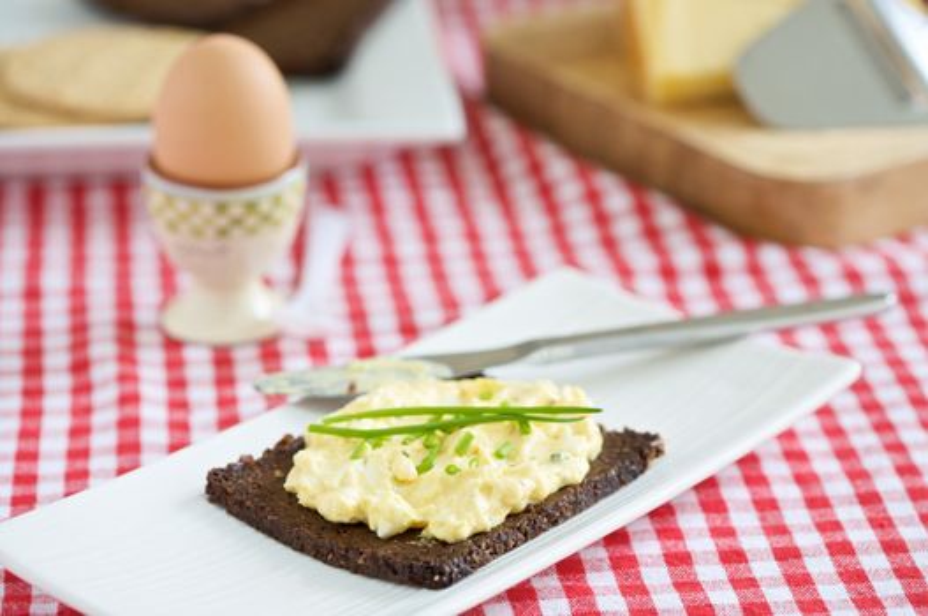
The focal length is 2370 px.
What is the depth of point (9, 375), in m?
0.716
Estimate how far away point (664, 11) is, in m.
0.881
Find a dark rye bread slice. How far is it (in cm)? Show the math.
Location: (411, 546)
Opposite edges: (217, 504), (647, 469)
Span in the image = √((647 − 217)² + (504 − 469)²) = 431 px
Real span ≈ 10.7 cm
Depth = focal length × real span ÷ span in the image = 2370 × 10.7 ÷ 431 = 58.8 cm
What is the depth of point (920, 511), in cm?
64.5
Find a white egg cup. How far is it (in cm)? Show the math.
Location: (224, 252)
Opposite edges: (213, 344), (235, 189)
Span in the image = √((235 − 213)² + (344 − 189)²) = 157 px
Real span ≈ 4.8 cm
Depth = focal length × real span ÷ span in the image = 2370 × 4.8 ÷ 157 = 72.5 cm
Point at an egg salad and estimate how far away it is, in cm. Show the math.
Location: (446, 456)
Opposite edges: (287, 481), (597, 432)
Span in the image = √((597 − 287)² + (481 − 432)²) = 314 px
Real span ≈ 7.9 cm
Depth = focal length × real span ÷ span in the image = 2370 × 7.9 ÷ 314 = 59.6 cm
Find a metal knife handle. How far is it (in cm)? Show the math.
Location: (703, 328)
Opposite edges: (527, 352), (893, 300)
Span in the image = √((893 − 527)² + (352 − 300)²) = 370 px
Real span ≈ 10.7 cm
Depth = focal length × real span ÷ span in the image = 2370 × 10.7 ÷ 370 = 68.5 cm
